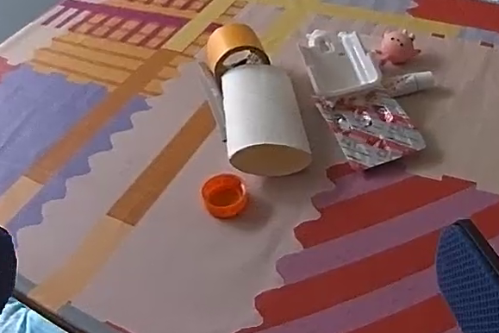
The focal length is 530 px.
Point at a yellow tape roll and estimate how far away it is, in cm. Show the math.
Location: (233, 40)
Edge pixels: (205, 57), (259, 40)
Span in the image = sqrt((259 - 205)^2 + (57 - 40)^2) = 57 px
Physical span ≈ 4.8 cm
Distance from the camera = focal length * physical span / span in the image = 530 * 4.8 / 57 = 44.6 cm
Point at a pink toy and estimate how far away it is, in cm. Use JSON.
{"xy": [396, 43], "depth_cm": 45.2}
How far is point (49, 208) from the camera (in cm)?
36.1
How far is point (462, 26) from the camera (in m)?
0.505
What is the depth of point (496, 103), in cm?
40.1
